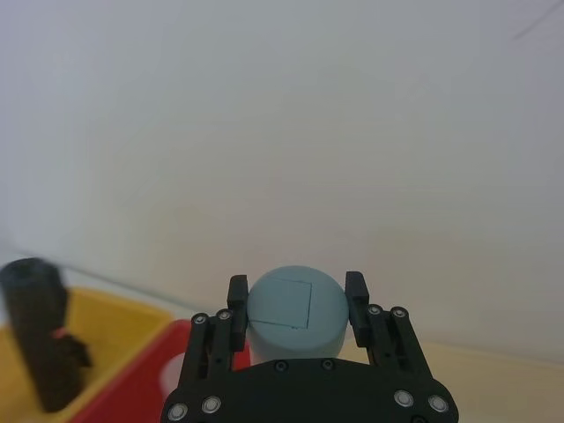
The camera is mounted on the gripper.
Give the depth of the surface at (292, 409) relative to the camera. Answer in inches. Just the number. 3.8
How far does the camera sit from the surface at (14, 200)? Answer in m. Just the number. 0.605
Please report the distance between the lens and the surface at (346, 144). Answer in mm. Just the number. 323
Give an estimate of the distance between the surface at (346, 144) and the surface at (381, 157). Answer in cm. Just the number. 3.3
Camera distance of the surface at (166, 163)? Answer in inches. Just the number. 16.4
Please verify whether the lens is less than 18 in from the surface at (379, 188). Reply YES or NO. YES
